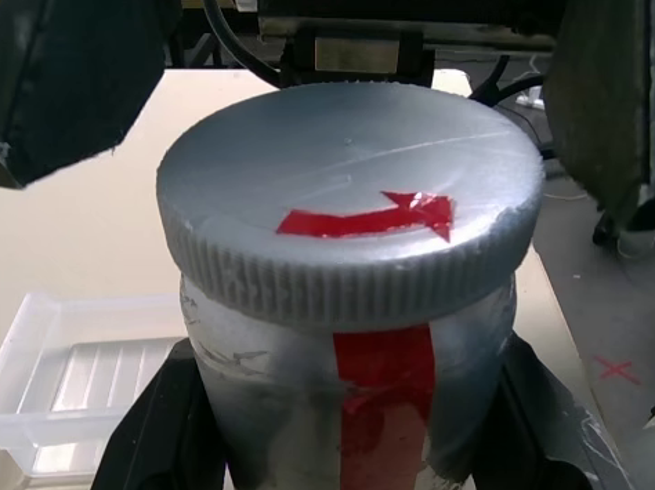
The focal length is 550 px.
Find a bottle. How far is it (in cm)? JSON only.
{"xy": [348, 399], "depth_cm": 7.9}
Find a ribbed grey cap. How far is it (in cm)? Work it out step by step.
Location: (351, 218)
Endpoints: (160, 207), (538, 207)
Size in the image = 538 − 160 = 378 px
Actual size ≈ 5.3 cm
Depth = focal length × actual size / size in the image = 550 × 5.3 / 378 = 7.7 cm
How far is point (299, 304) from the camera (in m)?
0.069
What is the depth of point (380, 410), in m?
0.080
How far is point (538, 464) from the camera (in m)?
0.085
